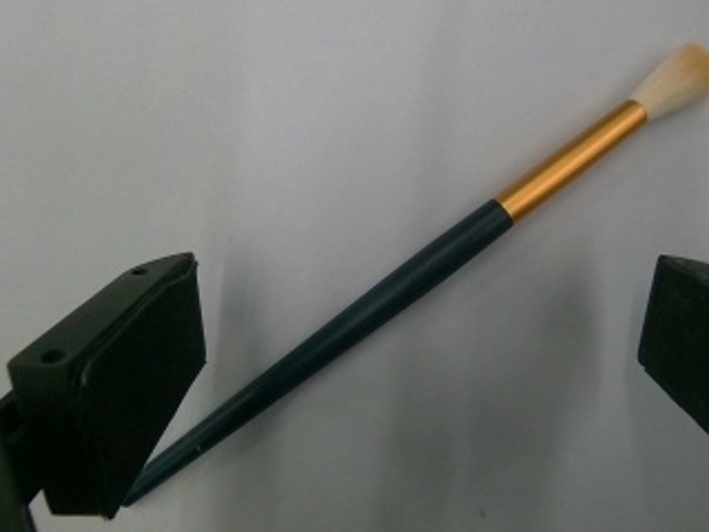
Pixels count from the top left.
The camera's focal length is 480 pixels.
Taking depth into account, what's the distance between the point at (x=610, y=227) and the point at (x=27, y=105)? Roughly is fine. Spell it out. Five inches
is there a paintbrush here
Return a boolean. True
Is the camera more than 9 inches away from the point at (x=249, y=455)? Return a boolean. False
